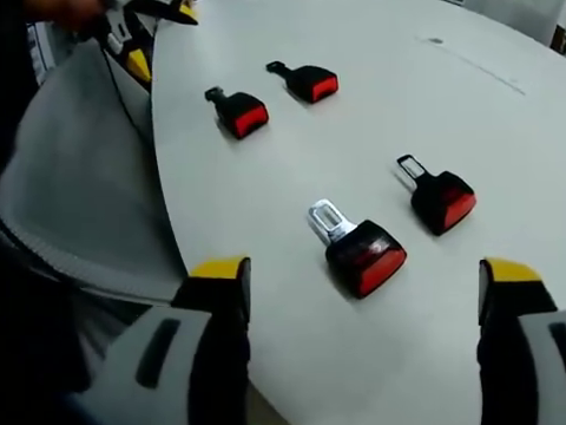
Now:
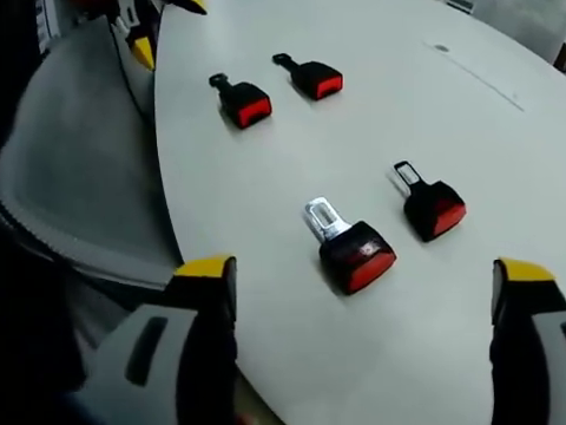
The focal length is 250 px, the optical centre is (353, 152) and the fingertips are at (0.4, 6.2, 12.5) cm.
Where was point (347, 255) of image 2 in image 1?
[355, 256]
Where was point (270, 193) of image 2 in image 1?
[272, 199]
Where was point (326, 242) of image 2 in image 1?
[332, 245]
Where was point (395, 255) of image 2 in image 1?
[405, 252]
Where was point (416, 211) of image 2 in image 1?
[424, 205]
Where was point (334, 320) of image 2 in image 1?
[346, 324]
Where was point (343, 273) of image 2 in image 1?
[352, 275]
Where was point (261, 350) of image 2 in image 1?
[275, 359]
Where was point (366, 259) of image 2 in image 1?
[375, 258]
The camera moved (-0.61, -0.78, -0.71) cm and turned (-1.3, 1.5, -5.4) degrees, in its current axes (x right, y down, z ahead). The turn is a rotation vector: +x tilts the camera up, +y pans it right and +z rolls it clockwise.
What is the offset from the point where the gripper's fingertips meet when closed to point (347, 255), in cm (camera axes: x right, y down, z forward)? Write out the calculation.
Same point in image 1: (355, 256)
Lens distortion: small
With the camera's turn undone = (355, 256) rotated by (1.3, -1.5, 5.4) degrees = (339, 249)
Shift in x = 339 - 347 = -8 px, too small to triangulate
Depth by eye ~ 17.9 cm
Right of the camera ~ -0.4 cm
Down from the camera ~ 7.9 cm
From the fingertips = (right, down, depth) - fingertips = (-0.4, 7.9, 17.9) - (0.4, 6.2, 12.5) = (-0.8, 1.7, 5.4) cm
Would the fingertips close on that exact spot? no
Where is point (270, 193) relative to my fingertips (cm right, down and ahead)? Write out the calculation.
Same point in image 1: (272, 199)
Lens distortion: small
With the camera's turn undone = (272, 199) rotated by (1.3, -1.5, 5.4) degrees = (261, 185)
Shift in x = 261 - 270 = -9 px, too small to triangulate
Depth by eye ~ 23.3 cm
Right of the camera ~ -8.1 cm
Down from the camera ~ 4.0 cm
From the fingertips = (right, down, depth) - fingertips = (-8.1, 4.0, 23.3) - (0.4, 6.2, 12.5) = (-8.5, -2.2, 10.8) cm
Would the fingertips close on that exact spot? no
